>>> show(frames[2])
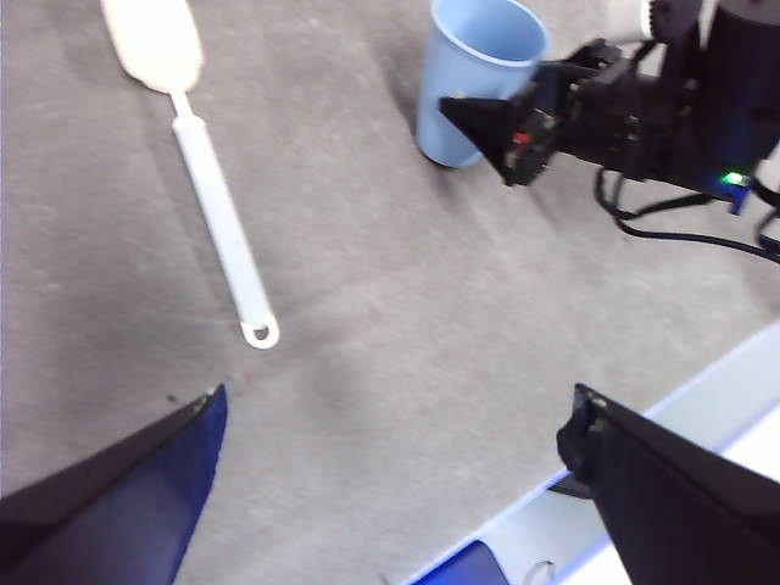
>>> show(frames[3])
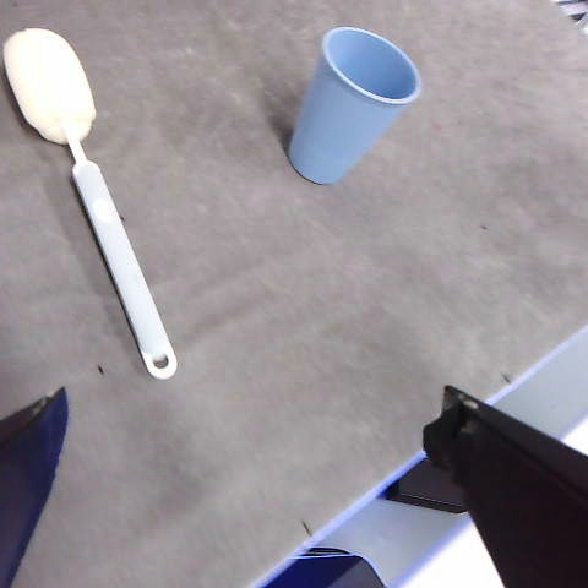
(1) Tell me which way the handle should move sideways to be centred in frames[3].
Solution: right
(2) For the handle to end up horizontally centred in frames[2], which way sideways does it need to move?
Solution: right
